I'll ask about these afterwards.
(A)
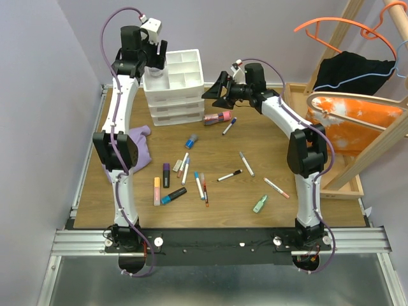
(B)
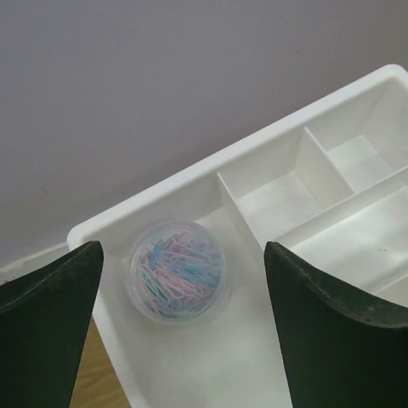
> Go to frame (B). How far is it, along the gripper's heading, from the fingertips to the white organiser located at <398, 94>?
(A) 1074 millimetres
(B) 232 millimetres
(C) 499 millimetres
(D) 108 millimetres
D
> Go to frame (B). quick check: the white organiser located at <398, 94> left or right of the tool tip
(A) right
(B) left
A
